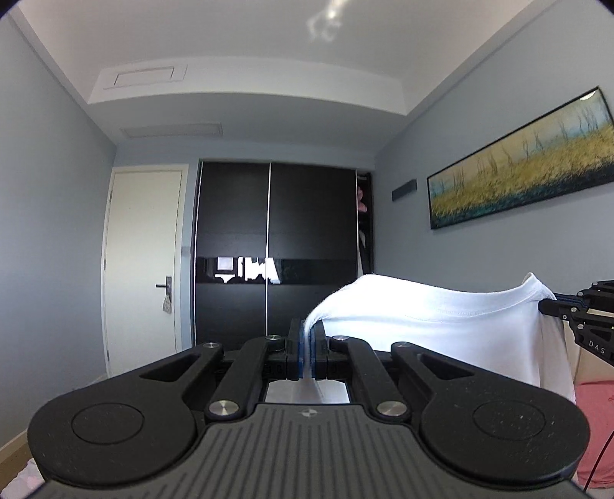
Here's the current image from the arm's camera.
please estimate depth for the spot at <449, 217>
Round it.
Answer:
The z-distance from the camera to the spot at <449, 217> is 1.69 m.
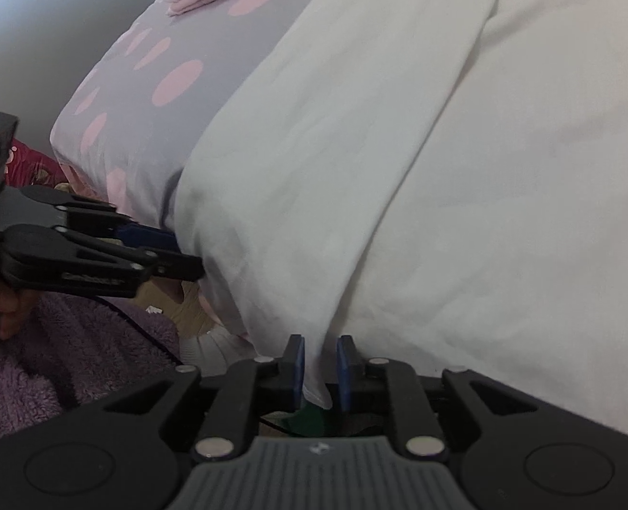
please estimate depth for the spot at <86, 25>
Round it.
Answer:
The z-distance from the camera to the spot at <86, 25> is 1.11 m.
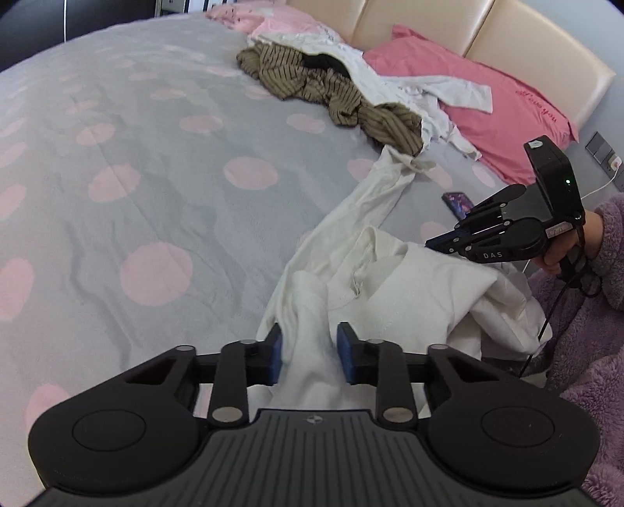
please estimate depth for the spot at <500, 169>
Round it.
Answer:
The z-distance from the camera to the spot at <500, 169> is 0.61 m.
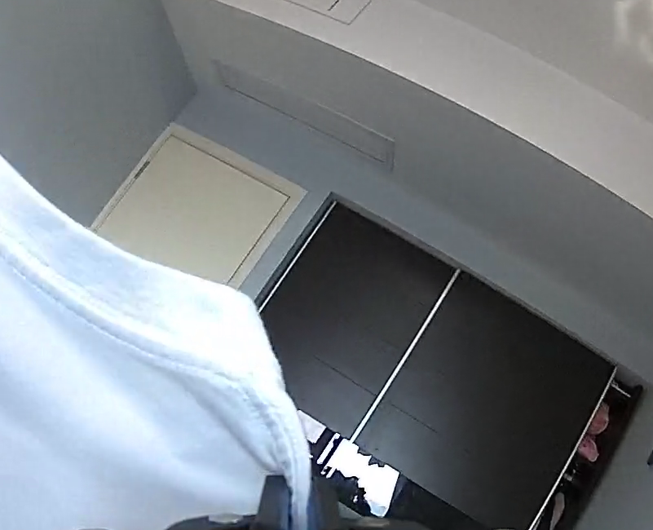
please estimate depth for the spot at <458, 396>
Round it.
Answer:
The z-distance from the camera to the spot at <458, 396> is 2.64 m.
